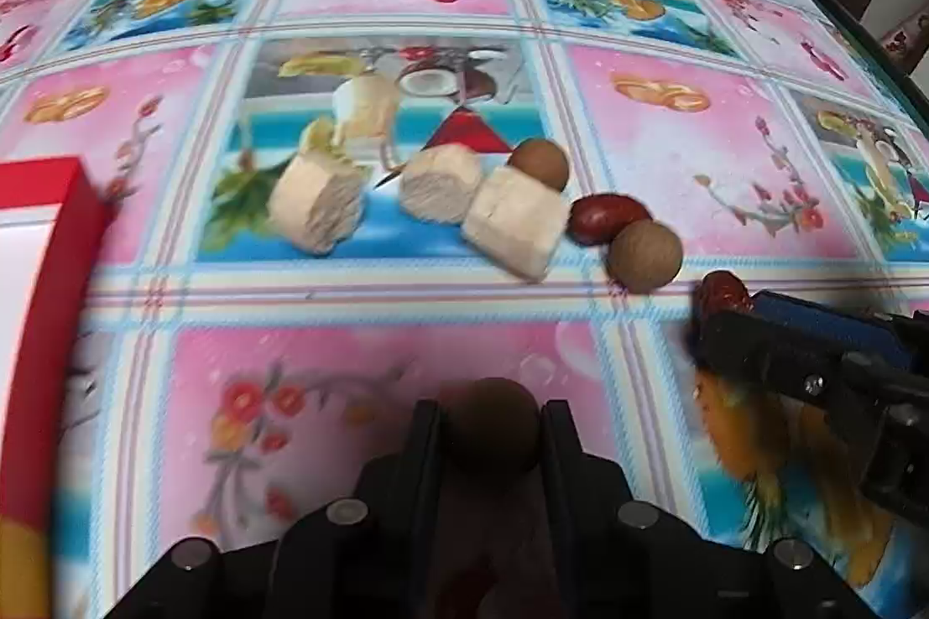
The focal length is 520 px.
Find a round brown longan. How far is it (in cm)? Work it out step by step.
Location: (494, 426)
Edges: (482, 379), (504, 478)
Apparent size = √((504 − 482)² + (478 − 379)²) = 101 px
Actual size ≈ 2.3 cm
Distance from the camera = focal length × actual size / apparent size = 520 × 2.3 / 101 = 11.8 cm
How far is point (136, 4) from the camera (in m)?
0.22
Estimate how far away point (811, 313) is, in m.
0.14
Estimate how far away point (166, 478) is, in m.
0.11
